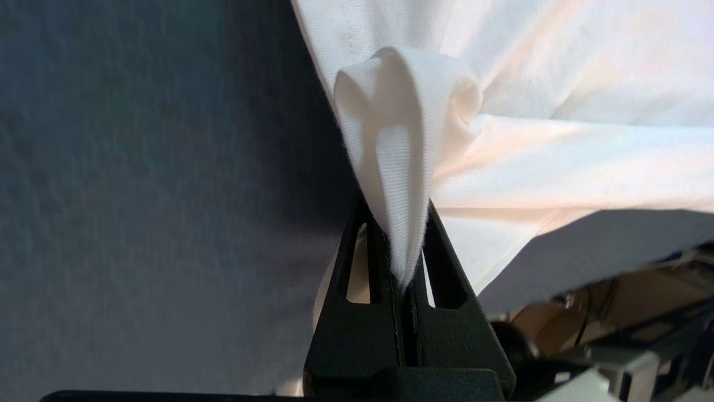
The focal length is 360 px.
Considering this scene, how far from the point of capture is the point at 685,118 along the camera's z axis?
0.20m

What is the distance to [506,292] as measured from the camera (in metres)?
0.25

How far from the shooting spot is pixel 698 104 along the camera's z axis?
0.20 metres

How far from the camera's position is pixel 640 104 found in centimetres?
17.8

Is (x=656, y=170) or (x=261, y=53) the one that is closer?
(x=261, y=53)

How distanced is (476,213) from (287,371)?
12.2cm

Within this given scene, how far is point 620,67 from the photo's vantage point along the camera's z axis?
0.539 feet

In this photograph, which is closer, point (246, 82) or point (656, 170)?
point (246, 82)

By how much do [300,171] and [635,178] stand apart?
165mm

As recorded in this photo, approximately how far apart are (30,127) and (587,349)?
0.56 m

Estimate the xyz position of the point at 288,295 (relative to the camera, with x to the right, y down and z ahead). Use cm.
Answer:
(-2.9, 3.8, 15.6)

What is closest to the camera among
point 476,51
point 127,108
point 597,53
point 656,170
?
point 127,108

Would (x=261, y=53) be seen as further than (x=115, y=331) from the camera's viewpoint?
No

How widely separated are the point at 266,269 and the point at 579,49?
15.7 centimetres

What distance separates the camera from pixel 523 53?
5.46 inches

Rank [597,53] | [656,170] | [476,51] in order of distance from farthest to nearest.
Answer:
[656,170] → [597,53] → [476,51]

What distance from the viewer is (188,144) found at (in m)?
0.11

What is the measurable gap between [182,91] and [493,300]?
0.22 metres

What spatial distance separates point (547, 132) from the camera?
15.3 centimetres

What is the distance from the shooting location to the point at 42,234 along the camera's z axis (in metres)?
0.11

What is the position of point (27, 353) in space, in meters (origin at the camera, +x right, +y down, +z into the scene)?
(-0.115, 0.052, 0.126)

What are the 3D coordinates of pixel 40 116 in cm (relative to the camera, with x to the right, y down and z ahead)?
(-8.5, -2.4, 9.7)

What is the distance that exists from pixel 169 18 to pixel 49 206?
6.5cm
